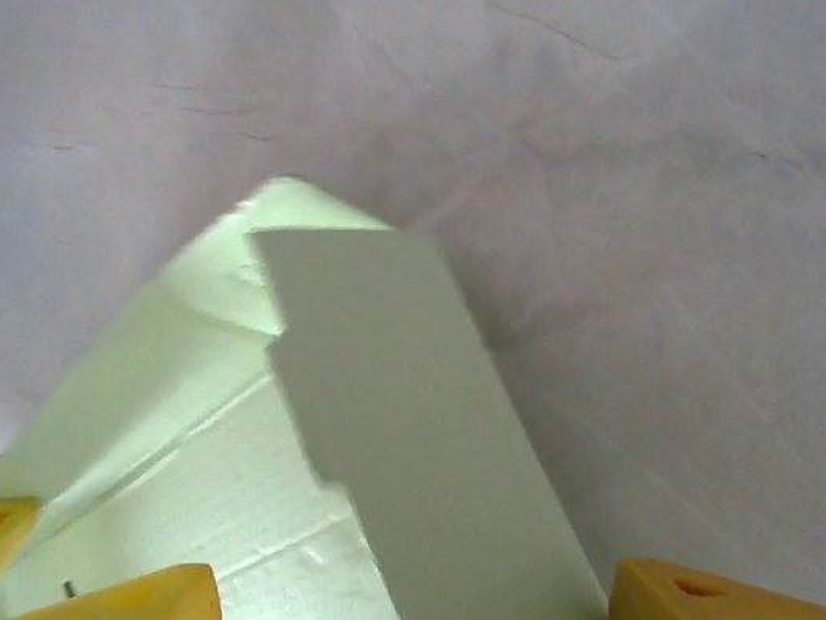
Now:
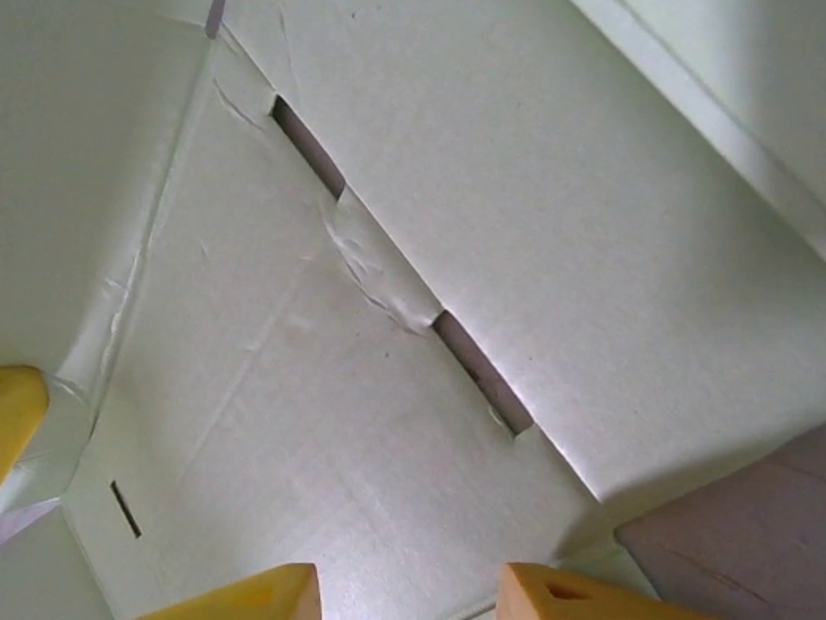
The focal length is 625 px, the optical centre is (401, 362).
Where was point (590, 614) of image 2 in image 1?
on the gripper
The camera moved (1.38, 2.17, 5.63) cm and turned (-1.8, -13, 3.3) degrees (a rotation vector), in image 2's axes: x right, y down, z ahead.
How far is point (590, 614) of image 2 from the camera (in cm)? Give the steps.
In image 1: it moves with the camera, so can't triangulate
Depth by eye ≈ 7.2 cm
